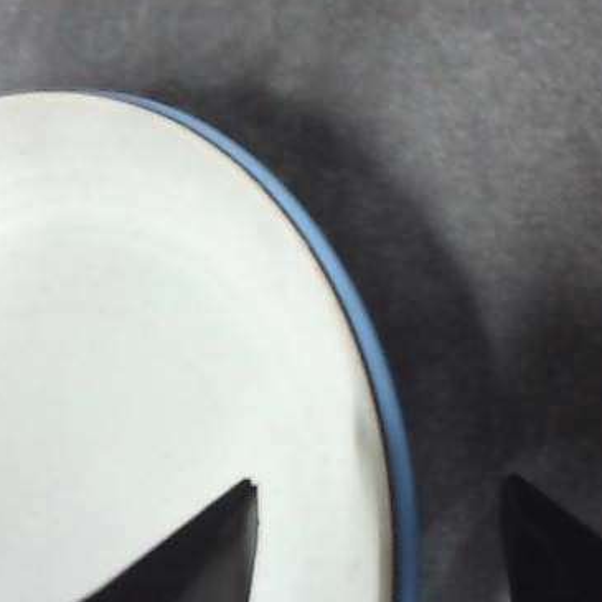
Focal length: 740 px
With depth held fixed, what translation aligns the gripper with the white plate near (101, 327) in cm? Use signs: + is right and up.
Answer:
(-6.9, 0.5)
